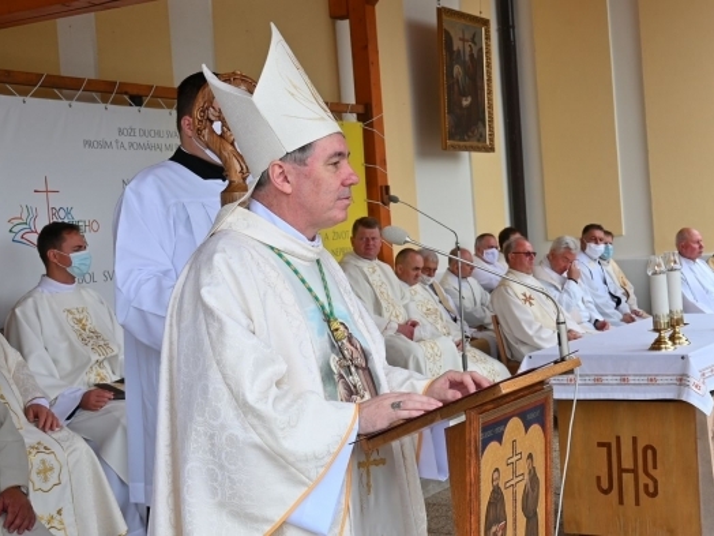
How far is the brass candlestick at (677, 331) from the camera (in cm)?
527.7
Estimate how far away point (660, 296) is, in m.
5.262
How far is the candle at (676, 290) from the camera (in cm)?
530.5
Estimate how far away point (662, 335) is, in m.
5.219
